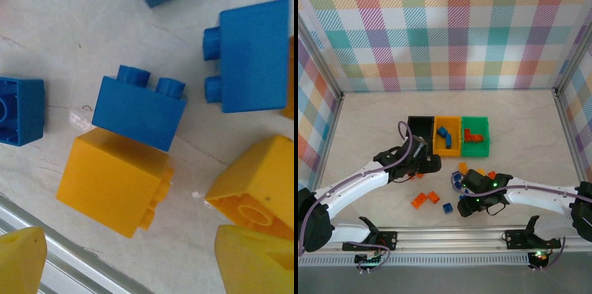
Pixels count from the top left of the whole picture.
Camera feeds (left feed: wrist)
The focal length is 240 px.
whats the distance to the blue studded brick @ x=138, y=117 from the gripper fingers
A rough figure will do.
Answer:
0.05 meters away.
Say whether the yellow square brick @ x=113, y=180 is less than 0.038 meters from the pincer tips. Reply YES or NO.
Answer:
YES.
